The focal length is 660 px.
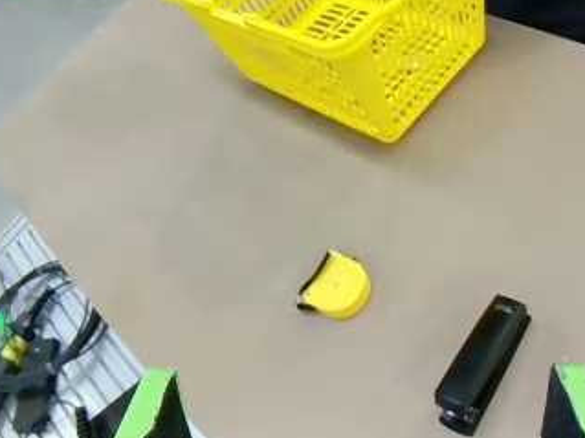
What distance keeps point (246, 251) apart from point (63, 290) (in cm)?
44.6

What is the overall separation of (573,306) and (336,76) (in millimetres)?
316

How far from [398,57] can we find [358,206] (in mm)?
166

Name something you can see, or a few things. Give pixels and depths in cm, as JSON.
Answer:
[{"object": "black stapler", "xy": [483, 363], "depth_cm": 51.1}, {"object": "yellow tape measure", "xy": [334, 284], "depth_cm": 62.9}]

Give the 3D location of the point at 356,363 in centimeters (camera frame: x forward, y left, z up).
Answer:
(60.4, -5.8, -13.5)

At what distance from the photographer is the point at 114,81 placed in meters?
1.054

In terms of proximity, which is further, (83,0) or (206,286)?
(83,0)

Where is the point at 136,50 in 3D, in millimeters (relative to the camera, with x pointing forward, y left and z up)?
(1080, 268, 281)

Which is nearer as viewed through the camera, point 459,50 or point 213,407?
point 213,407

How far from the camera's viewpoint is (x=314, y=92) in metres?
0.742

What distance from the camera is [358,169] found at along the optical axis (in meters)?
0.734

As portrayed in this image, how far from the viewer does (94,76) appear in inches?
42.93

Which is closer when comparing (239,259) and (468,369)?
(468,369)

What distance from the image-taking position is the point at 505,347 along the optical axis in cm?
51.7

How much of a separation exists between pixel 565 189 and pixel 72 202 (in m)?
0.655

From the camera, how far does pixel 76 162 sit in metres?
0.968

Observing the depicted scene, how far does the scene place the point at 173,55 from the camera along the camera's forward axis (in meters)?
1.025

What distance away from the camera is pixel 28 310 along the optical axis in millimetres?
1016
